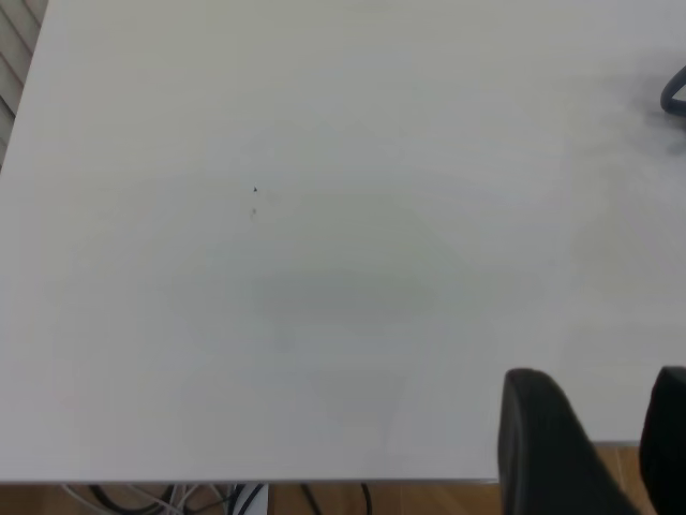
(1) How far back from the lens is pixel x=196, y=395, in cm?
Solution: I'd say 46.8 cm.
(2) How far back from the lens is pixel x=196, y=416, in cm?
Solution: I'd say 46.1 cm.
(3) How far back from the lens is pixel x=490, y=194, in cm?
Solution: I'd say 54.3 cm.
(4) How far back from the lens is pixel x=450, y=308, in cm?
Solution: I'd say 49.7 cm.
(5) How far back from the lens is pixel x=569, y=287, in cm?
Solution: I'd say 50.4 cm.
